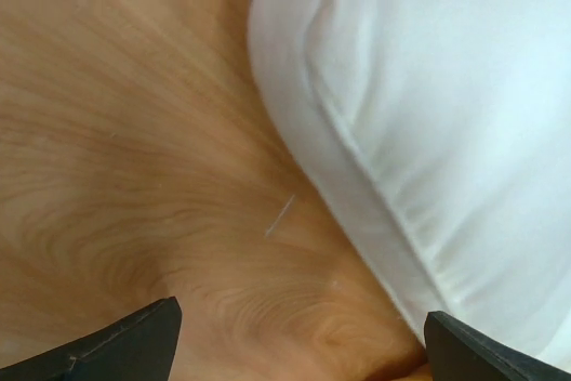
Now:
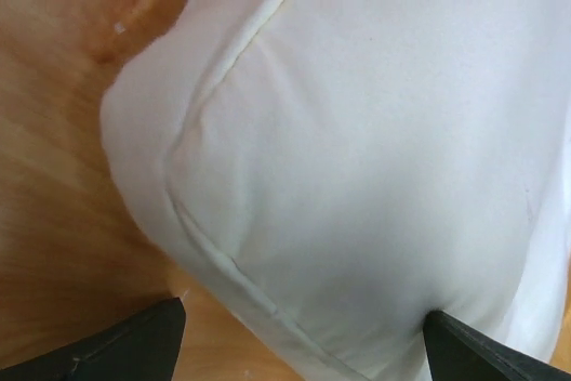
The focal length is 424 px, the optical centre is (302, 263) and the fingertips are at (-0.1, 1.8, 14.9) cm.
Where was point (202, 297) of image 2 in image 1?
[304, 204]
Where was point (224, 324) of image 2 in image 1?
[320, 233]
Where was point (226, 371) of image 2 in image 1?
[318, 277]
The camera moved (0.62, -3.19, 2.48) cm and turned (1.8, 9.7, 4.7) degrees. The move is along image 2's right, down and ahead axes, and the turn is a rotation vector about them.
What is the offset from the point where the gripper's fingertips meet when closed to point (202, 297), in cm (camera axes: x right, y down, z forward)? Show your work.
In image 1: (304, 204)
Lens distortion: small
Without the rotation = (304, 204) rotated by (-1.8, -9.7, -4.7) degrees = (227, 220)
Shift in y = 220 - 297 = -77 px
Pixels from centre = 220 - 263 = -43 px
Depth = (focal length * move down - pixels from centre * move ahead) / shift = (424 * (-3.19) - (-43) * 2.48) / (-77) = (-1352.56 - (-106.64)) / (-77) = -1245.92 / (-77) = 16.2 cm
Right of the camera = (x - centre x) * depth / focal length = (202 - 302) * 16.2 / 424 = -3.8 cm
Down from the camera = (y - centre y) * depth / focal length = (297 - 263) * 16.2 / 424 = 1.3 cm
Offset = (right, down, depth) - fingertips = (-3.8, 1.3, 16.2) - (-0.1, 1.8, 14.9) = (-3.7, -0.5, 1.3) cm
Would the fingertips close on that exact spot? maybe
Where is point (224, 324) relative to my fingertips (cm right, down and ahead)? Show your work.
In image 1: (320, 233)
Lens distortion: small
Without the rotation = (320, 233) rotated by (-1.8, -9.7, -4.7) degrees = (246, 248)
Shift in y = 248 - 324 = -76 px
Pixels from centre = 248 - 263 = -15 px
Depth = (focal length * move down - pixels from centre * move ahead) / shift = (424 * (-3.19) - (-15) * 2.48) / (-76) = (-1352.56 - (-37.2)) / (-76) = -1315.36 / (-76) = 17.3 cm
Right of the camera = (x - centre x) * depth / focal length = (224 - 302) * 17.3 / 424 = -3.2 cm
Down from the camera = (y - centre y) * depth / focal length = (324 - 263) * 17.3 / 424 = 2.5 cm
Offset = (right, down, depth) - fingertips = (-3.2, 2.5, 17.3) - (-0.1, 1.8, 14.9) = (-3.1, 0.7, 2.4) cm
Would the fingertips close on that exact spot? no
